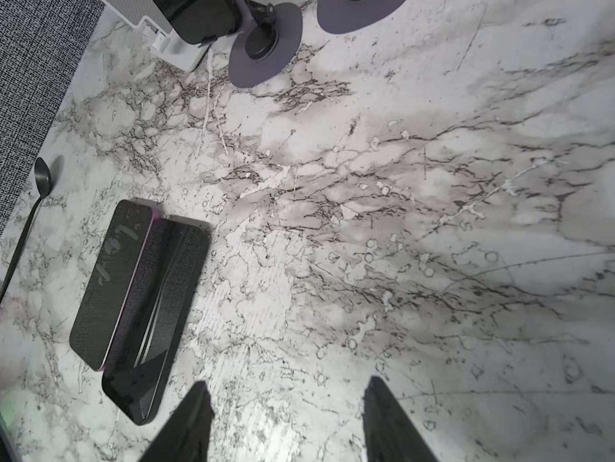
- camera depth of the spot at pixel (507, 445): 138 millimetres
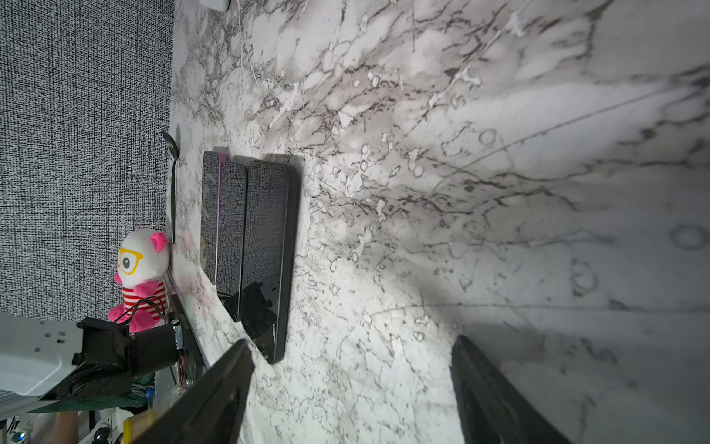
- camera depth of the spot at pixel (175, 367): 439 millimetres
